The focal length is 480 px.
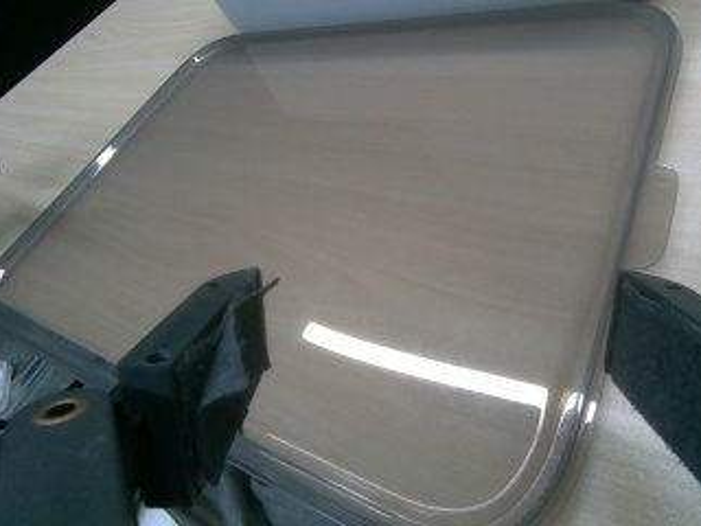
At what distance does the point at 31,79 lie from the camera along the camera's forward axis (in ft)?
1.548

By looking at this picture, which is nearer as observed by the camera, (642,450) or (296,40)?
(642,450)

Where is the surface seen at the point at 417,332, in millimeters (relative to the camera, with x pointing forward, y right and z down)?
(164, 24, 24)

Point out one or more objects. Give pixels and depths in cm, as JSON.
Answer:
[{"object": "lid", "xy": [366, 209], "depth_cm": 20.6}]

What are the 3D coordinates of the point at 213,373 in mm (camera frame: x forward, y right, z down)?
(76, -21, 17)

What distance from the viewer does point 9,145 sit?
40.0 centimetres

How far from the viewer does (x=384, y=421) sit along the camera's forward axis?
0.496 ft

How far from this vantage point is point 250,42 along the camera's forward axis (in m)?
0.341

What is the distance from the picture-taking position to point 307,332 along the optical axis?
18.3 cm

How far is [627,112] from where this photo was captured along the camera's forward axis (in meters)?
0.179

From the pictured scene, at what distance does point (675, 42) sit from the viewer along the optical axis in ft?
0.618

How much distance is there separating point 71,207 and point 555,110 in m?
0.282

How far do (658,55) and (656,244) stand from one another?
97mm

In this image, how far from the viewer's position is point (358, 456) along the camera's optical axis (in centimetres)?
14.8

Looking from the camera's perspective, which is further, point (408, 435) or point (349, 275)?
point (349, 275)

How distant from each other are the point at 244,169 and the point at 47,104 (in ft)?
0.890

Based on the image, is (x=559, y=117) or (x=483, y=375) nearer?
(x=483, y=375)

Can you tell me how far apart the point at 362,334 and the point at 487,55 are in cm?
15.6
